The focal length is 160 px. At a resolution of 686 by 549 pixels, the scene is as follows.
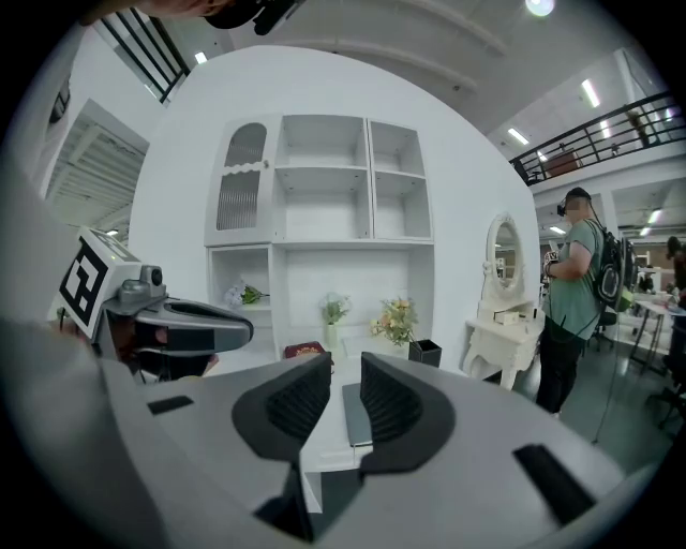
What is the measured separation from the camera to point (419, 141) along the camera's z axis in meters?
0.495

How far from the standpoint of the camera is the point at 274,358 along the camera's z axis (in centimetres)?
36.4

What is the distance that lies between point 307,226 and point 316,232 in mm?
46

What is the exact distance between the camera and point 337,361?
1.191 ft

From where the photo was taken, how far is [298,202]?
2.068ft

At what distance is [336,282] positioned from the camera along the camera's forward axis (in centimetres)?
68.6

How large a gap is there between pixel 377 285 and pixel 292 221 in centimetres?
46.3

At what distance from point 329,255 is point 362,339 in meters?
0.361

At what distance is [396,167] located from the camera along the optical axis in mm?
670

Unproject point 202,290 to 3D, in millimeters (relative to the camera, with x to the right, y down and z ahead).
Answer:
(-646, 41, 588)

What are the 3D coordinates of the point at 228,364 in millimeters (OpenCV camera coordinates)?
(-278, 197, 311)

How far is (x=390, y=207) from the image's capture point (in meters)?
0.667

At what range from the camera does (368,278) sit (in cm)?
70.7

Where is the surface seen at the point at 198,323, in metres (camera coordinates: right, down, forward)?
(-0.117, 0.034, 0.101)

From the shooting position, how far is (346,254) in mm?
682

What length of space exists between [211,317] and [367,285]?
629mm
